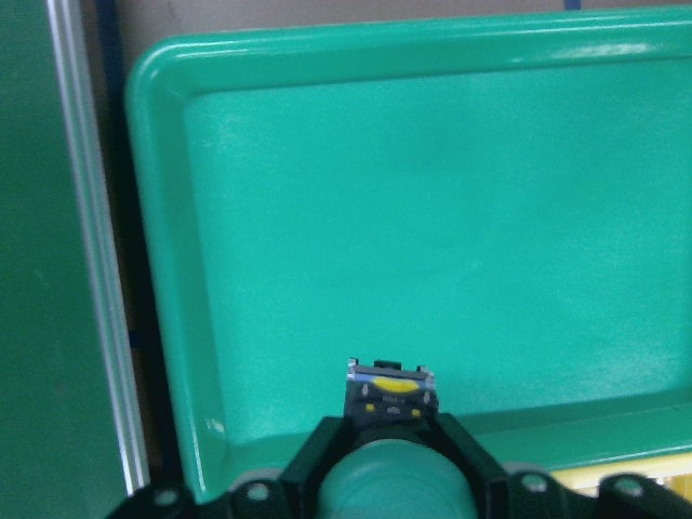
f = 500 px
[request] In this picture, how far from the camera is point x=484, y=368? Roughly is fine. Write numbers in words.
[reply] Thirty centimetres
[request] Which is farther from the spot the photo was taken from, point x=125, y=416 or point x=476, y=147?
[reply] Point x=476, y=147
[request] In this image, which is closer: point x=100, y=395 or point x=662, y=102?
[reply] Point x=100, y=395
